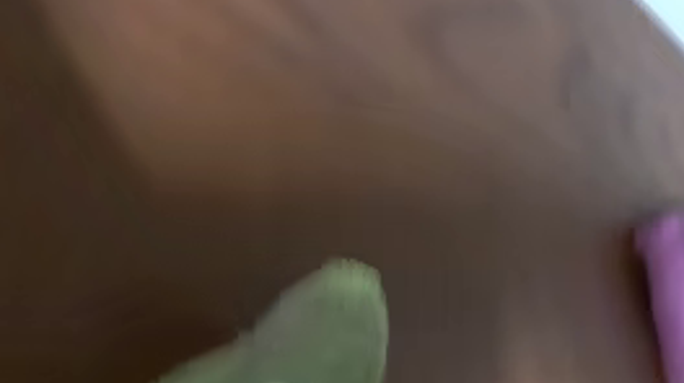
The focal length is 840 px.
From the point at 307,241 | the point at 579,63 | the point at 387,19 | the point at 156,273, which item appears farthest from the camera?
the point at 579,63

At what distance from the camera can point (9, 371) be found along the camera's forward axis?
19.4 cm

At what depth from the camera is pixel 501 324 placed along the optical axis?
15.27 inches

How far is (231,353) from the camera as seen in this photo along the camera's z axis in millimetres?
248

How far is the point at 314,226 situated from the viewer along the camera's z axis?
0.28 meters

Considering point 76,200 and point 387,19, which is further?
point 387,19

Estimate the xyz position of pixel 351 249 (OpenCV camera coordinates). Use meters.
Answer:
(0.003, 0.021, 0.301)

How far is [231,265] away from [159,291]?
2.9 cm

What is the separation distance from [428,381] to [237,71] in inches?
6.00

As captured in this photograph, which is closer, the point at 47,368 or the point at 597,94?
the point at 47,368

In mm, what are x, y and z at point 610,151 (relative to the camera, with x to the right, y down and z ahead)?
(161, -24, 511)

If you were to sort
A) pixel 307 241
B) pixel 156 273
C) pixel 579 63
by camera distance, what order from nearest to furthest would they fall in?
1. pixel 156 273
2. pixel 307 241
3. pixel 579 63

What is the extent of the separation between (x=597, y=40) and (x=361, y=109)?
243 mm

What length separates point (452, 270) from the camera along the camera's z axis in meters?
0.36

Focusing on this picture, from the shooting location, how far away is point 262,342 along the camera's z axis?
0.822 feet

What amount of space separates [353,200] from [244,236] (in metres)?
0.06

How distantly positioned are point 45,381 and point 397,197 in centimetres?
16.3

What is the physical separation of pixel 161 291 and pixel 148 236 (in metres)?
0.02

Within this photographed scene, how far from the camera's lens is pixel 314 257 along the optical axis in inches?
11.20

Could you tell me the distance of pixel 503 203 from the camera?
39.6 centimetres

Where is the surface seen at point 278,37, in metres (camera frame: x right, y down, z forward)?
(-0.021, -0.050, 0.277)

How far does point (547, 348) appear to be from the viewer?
1.403ft

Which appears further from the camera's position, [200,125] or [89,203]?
[200,125]
